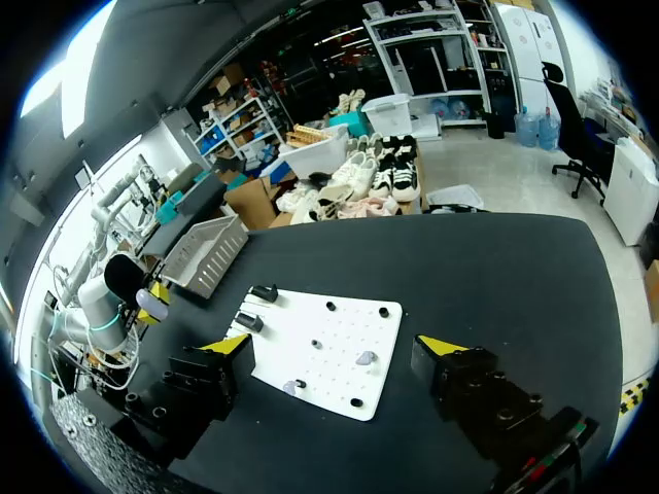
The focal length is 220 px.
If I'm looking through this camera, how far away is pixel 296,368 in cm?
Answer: 27.0cm
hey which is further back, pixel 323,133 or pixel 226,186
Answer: pixel 226,186
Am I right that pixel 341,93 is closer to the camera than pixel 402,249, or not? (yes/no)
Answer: no
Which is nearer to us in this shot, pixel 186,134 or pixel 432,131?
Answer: pixel 432,131
